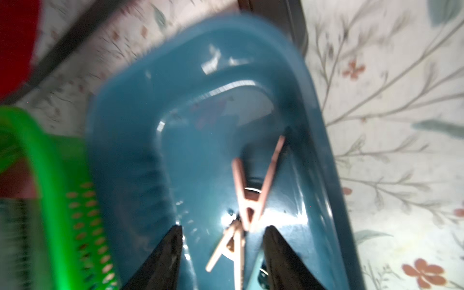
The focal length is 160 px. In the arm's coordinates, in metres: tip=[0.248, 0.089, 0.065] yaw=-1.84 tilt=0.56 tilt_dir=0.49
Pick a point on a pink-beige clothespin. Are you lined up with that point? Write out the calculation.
Pink-beige clothespin: pixel (250, 198)
Spot straight below the gripper: (244, 208)
Error right in the image ≈ 0.004 m
Error up in the image ≈ 0.006 m
Image right, in the arm's axes = (cos(yaw), sin(yaw)) = (cos(-1.84), sin(-1.84)) = (-0.266, -0.964)
Image up, in the arm's axes = (-sin(yaw), cos(yaw)) = (0.964, -0.266)
Move = error right × image right + error up × image up = 0.004 × (-0.266, -0.964) + 0.006 × (0.964, -0.266) = (0.005, -0.005) m
Target = tip + move = (0.248, 0.089) + (0.005, -0.005) = (0.253, 0.084) m
Distance to move = √(0.005² + (-0.005)²) = 0.007 m
Lined up (within 0.02 m)? 0.007 < 0.02, so yes
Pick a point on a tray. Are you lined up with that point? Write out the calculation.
Tray: pixel (131, 120)
Spot straight below the gripper: (244, 208)
Error right in the image ≈ -0.104 m
Error up in the image ≈ 0.065 m
Image right, in the arm's axes = (cos(yaw), sin(yaw)) = (cos(-1.84), sin(-1.84)) = (-0.266, -0.964)
Image up, in the arm's axes = (-sin(yaw), cos(yaw)) = (0.964, -0.266)
Move = error right × image right + error up × image up = -0.104 × (-0.266, -0.964) + 0.065 × (0.964, -0.266) = (0.090, 0.083) m
Target = tip + move = (0.248, 0.089) + (0.090, 0.083) = (0.338, 0.172) m
Distance to move = √(0.090² + 0.083²) = 0.122 m
Lined up (within 0.02 m)? 0.122 ≥ 0.02, so no
